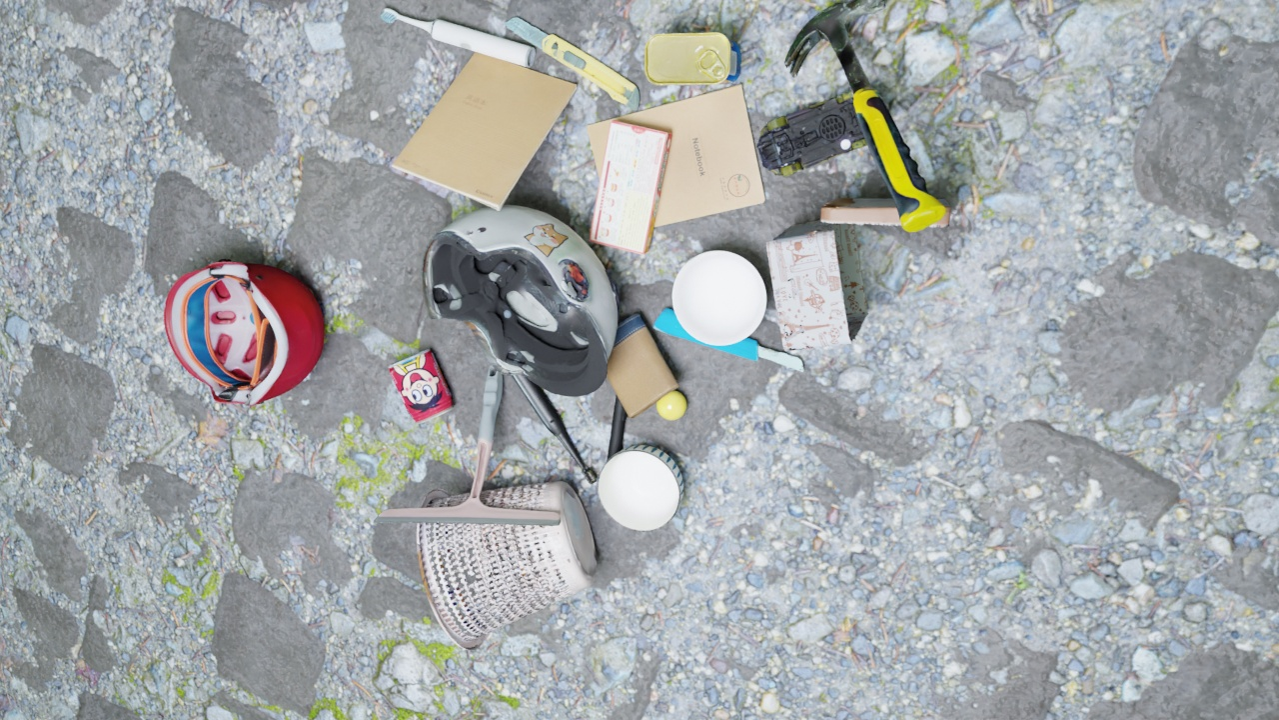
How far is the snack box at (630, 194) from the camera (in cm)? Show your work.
Edges: (642, 125), (618, 249)
True size: about 16.1 cm
Size in pixels = sqrt((642 - 618)^2 + (249 - 125)^2) = 126 px
Focal length: about 920 px
Distance = focal length * true size / size in pixels = 920 * 16.1 / 126 = 117.6 cm
